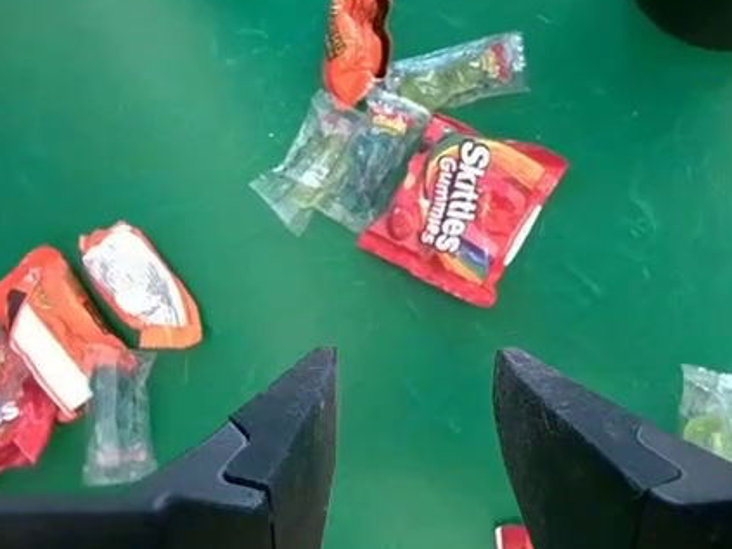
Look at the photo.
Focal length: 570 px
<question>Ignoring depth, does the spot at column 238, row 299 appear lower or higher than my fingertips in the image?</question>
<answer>higher</answer>
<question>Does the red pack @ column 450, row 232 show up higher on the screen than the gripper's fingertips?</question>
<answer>yes</answer>
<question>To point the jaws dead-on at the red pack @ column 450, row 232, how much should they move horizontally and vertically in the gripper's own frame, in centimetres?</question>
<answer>right by 2.6 and down by 2.1</answer>
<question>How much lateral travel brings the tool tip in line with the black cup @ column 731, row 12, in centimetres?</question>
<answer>right by 16.4</answer>
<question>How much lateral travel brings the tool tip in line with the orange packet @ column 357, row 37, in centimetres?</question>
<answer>left by 2.2</answer>
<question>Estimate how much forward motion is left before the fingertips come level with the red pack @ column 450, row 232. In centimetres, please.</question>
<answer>18.0</answer>
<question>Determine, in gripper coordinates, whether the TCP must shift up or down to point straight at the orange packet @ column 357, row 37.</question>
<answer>up</answer>
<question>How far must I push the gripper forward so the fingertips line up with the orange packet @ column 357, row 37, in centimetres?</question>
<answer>23.4</answer>
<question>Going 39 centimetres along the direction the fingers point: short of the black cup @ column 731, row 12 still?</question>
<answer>no</answer>
